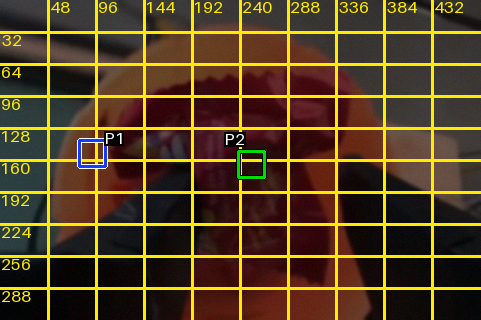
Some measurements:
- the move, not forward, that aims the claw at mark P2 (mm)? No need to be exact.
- left by 9 mm, then up by 11 mm
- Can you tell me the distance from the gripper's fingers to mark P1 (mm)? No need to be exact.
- 110 mm
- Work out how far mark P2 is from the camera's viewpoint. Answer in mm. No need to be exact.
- 93 mm
